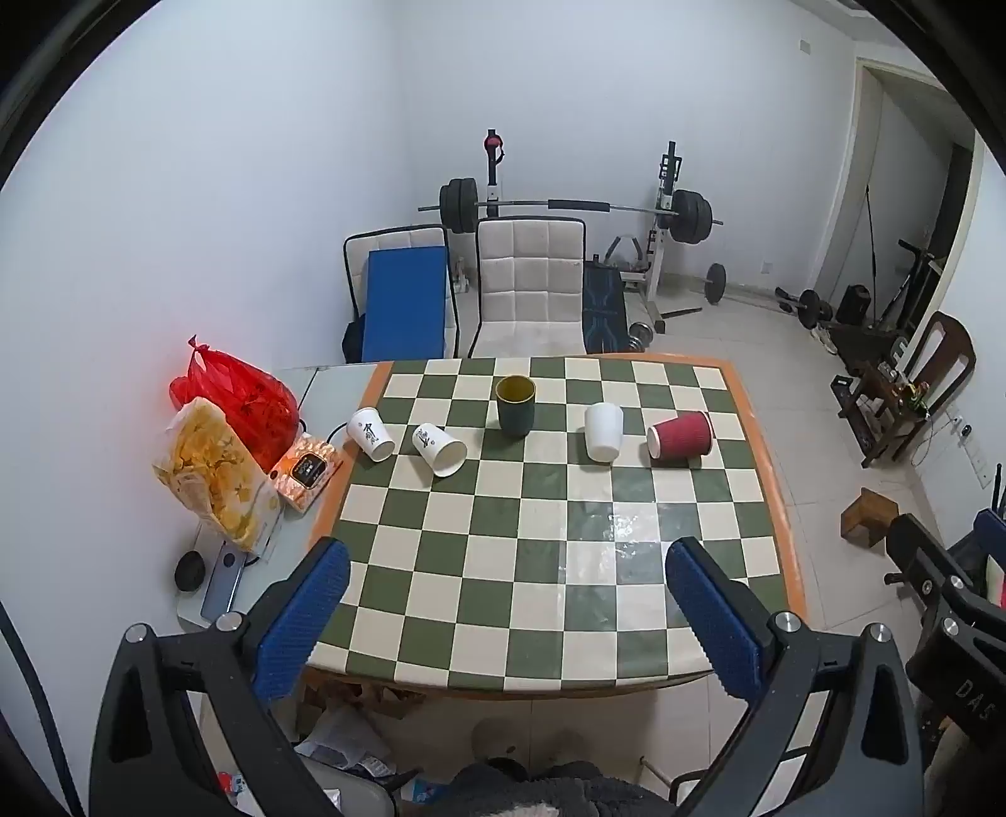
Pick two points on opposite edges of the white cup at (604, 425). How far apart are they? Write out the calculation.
Actual size ≈ 11.1 cm
Edge pixels: (604, 403), (604, 463)
Size in the image = 463 − 403 = 60 px
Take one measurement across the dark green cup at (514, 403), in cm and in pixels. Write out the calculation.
Actual size ≈ 11.7 cm
Edge pixels: (513, 437), (515, 375)
Size in the image = √((515 − 513)² + (437 − 375)²) = 62 px
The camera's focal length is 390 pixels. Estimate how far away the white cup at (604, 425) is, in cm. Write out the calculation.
Distance from the camera = focal length × actual size / size in the image = 390 × 11.1 / 60 = 72.2 cm
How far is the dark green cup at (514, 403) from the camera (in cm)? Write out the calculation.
Distance from the camera = focal length × actual size / size in the image = 390 × 11.7 / 62 = 73.6 cm
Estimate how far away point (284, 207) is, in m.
0.84
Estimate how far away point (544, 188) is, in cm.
203.8
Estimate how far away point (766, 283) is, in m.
2.41
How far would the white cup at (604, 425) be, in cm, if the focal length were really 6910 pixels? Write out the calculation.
Distance from the camera = focal length × actual size / size in the image = 6910 × 11.1 / 60 = 1278.3 cm
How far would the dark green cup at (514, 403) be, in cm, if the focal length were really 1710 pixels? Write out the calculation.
Distance from the camera = focal length × actual size / size in the image = 1710 × 11.7 / 62 = 322.7 cm
